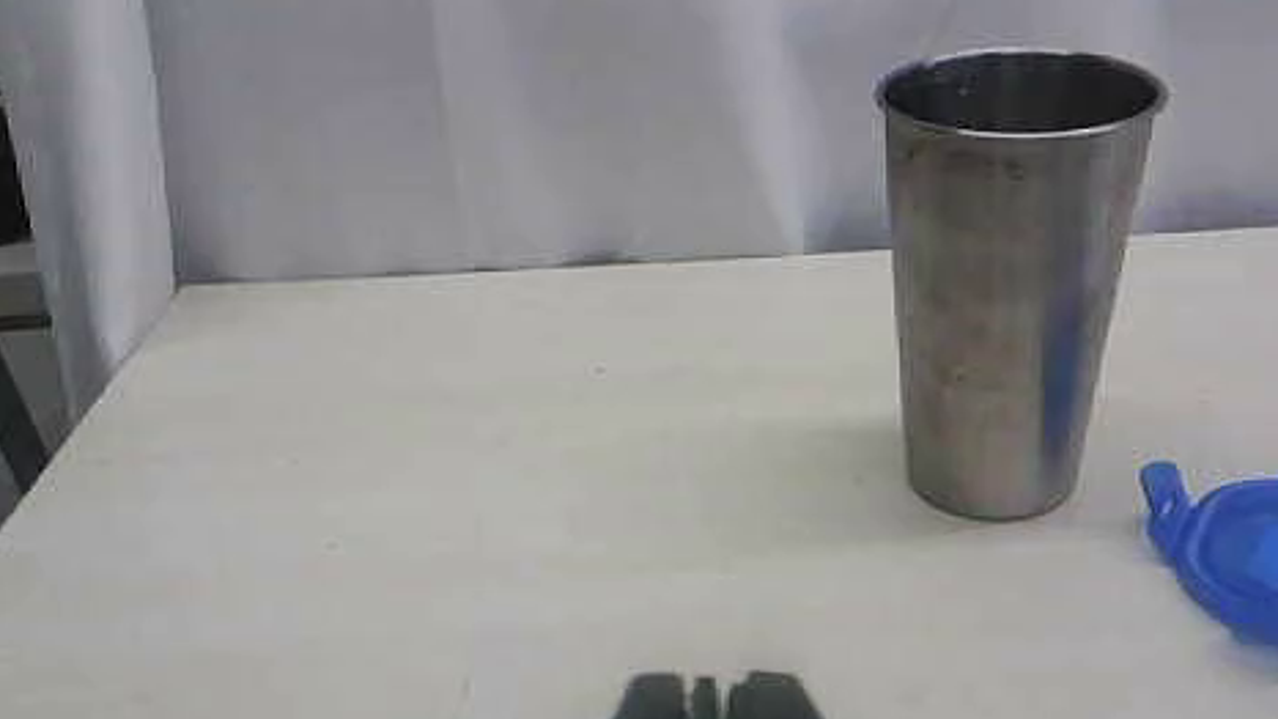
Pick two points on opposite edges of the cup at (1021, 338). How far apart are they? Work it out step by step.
Actual size ≈ 15.9 cm
Endpoints: (1021, 50), (1021, 520)
Size in pixels = 520 − 50 = 470 px
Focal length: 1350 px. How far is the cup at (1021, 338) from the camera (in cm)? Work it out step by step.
Distance = focal length × actual size / size in pixels = 1350 × 15.9 / 470 = 45.7 cm
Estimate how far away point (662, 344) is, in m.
0.601
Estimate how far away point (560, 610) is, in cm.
44.2
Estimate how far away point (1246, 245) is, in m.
0.652
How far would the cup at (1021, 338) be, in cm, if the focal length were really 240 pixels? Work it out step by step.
Distance = focal length × actual size / size in pixels = 240 × 15.9 / 470 = 8.1 cm
